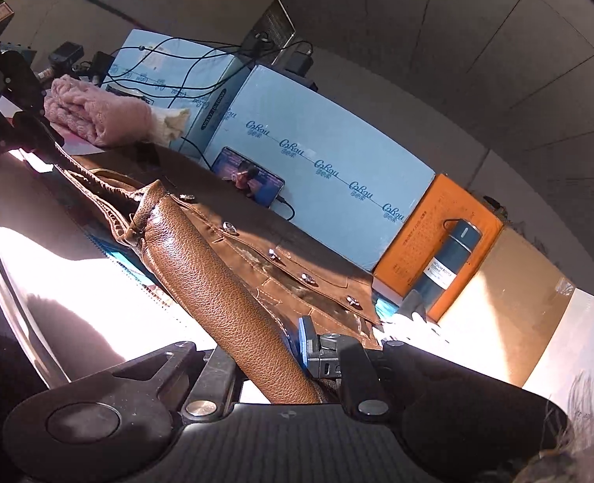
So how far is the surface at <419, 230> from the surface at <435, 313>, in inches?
7.5
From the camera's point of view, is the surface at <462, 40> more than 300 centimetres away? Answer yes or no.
no
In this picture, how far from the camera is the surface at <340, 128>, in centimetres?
57.9
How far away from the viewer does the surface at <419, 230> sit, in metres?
0.606
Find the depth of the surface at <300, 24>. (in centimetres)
338.7
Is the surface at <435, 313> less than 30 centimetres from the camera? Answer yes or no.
no
